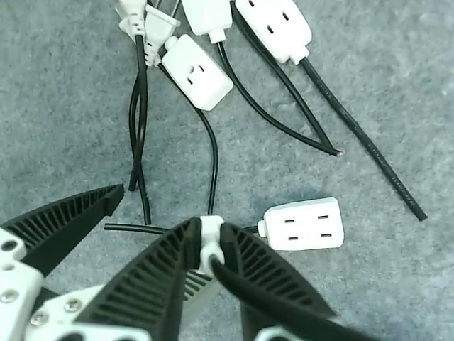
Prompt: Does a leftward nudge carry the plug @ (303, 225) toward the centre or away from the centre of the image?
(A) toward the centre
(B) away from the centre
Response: (A)

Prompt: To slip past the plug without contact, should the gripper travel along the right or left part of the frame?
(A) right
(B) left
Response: (B)

